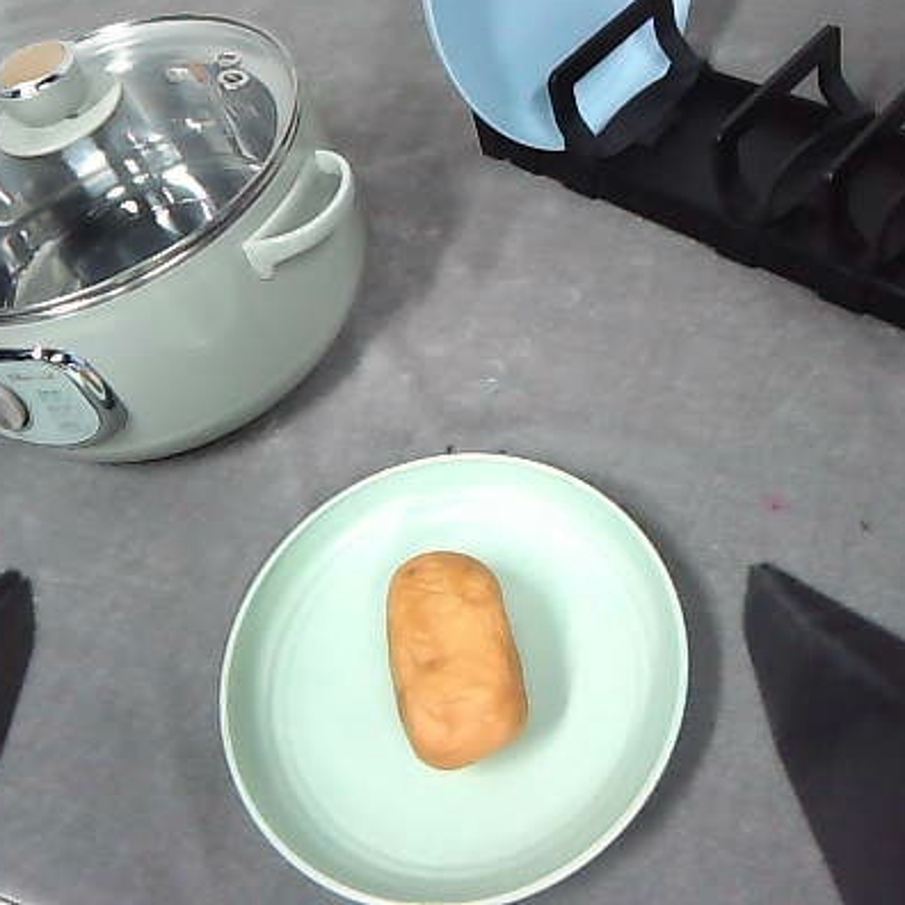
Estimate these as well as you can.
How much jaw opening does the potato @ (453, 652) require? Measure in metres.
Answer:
around 0.050 metres
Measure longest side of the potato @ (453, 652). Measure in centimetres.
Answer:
around 8.6 centimetres
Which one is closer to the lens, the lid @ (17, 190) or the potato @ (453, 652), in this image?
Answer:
the potato
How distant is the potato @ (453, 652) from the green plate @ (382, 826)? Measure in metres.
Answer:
around 0.079 metres
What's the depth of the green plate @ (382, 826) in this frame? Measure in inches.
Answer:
around 16.4 inches
